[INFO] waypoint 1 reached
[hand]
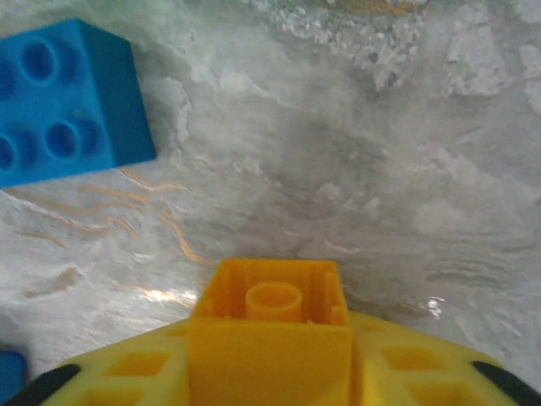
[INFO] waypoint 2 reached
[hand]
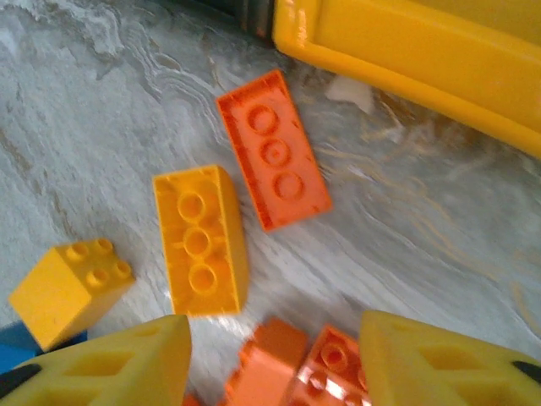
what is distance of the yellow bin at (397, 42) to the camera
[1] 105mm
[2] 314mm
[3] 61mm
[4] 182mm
[1]

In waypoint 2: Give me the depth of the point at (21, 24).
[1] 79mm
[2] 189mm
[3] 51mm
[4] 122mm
[2]

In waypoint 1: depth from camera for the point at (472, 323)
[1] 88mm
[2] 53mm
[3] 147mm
[1]

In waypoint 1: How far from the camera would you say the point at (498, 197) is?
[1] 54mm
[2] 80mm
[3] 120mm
[2]

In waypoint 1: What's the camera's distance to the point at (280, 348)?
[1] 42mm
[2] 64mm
[2]

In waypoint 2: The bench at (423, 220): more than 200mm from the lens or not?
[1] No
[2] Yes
[1]

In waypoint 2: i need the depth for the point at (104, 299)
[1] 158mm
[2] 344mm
[1]

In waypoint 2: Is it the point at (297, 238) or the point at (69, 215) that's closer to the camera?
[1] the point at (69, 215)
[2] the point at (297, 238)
[2]

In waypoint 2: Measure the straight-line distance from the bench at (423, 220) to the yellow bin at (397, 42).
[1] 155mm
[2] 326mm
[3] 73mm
[3]

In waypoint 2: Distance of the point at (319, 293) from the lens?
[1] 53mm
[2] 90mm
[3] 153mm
[3]

